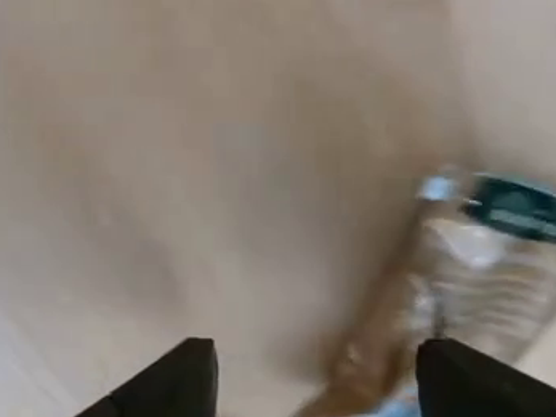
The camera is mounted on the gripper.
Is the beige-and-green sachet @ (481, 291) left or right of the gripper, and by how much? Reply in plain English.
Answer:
0.042 m right, approximately.
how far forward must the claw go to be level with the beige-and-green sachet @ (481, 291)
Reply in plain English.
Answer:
It's 0.019 m.
